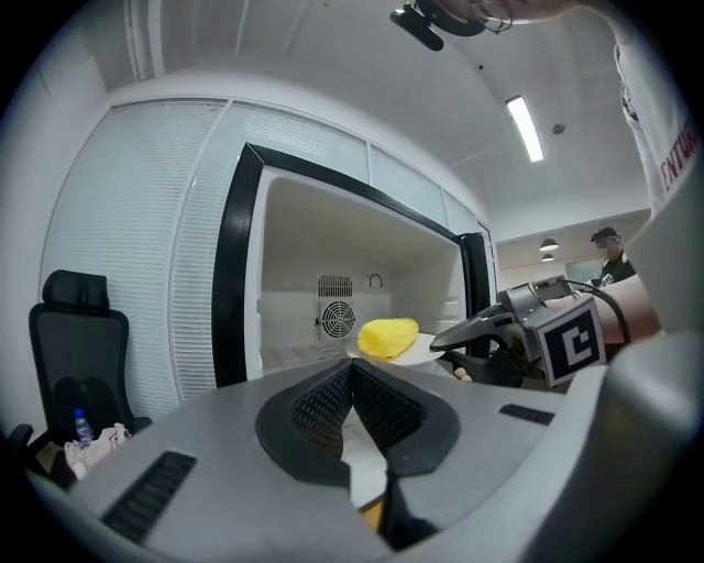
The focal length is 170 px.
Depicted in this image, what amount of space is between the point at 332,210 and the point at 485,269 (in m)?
0.32

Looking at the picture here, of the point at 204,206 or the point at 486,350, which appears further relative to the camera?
the point at 204,206

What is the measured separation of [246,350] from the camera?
0.295ft

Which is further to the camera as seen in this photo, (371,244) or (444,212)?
(444,212)

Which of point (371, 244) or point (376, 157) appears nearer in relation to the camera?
point (371, 244)

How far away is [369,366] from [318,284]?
25.9 cm

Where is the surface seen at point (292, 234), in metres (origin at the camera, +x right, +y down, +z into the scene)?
(-0.080, -0.060, 0.210)

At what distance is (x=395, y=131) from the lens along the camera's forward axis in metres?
1.39

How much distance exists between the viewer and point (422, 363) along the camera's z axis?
162mm

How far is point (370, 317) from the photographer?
401 millimetres

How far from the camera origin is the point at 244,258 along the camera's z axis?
9.5 cm

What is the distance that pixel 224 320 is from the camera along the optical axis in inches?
3.32

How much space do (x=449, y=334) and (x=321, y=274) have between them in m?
0.26

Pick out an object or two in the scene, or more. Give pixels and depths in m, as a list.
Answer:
- corn (387, 337): 0.188 m

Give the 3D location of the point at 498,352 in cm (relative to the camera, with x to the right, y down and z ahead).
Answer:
(16.9, 8.5, 14.4)

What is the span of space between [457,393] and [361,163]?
136.3 cm

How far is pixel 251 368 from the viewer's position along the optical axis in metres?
0.09

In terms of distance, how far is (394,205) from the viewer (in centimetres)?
19.1
